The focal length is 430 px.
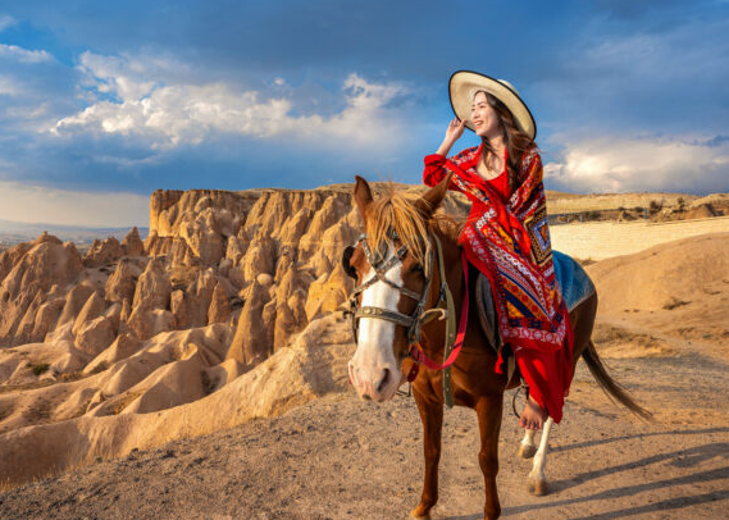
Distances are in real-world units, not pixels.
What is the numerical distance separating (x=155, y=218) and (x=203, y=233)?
86.5 feet

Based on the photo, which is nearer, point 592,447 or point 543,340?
point 543,340

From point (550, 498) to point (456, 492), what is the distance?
2.79ft

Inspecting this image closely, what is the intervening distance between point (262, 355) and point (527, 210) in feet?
79.6

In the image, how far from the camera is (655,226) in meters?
28.8

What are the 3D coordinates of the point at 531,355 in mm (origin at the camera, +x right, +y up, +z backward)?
(1155, -666, -3087)

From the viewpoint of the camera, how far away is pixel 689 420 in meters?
6.13

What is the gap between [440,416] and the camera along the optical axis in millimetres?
3353

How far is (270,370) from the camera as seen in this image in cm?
919

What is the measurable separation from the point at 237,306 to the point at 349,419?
33.8m

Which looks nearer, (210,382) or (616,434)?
(616,434)

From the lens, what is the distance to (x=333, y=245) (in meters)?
42.6

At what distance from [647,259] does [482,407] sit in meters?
22.8

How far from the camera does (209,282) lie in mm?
37162

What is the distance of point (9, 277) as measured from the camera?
3946cm

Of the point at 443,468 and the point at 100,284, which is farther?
the point at 100,284

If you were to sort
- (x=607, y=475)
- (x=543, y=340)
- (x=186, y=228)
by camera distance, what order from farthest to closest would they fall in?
(x=186, y=228)
(x=607, y=475)
(x=543, y=340)

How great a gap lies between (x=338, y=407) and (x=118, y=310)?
3259 centimetres

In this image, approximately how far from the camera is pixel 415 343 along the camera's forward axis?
2.43m

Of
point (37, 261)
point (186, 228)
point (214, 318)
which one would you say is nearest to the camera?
point (214, 318)

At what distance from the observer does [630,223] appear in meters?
30.4

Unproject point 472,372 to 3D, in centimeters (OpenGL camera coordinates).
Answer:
(73, -77, -301)

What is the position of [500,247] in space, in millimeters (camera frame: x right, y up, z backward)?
(964, 88, -3135)
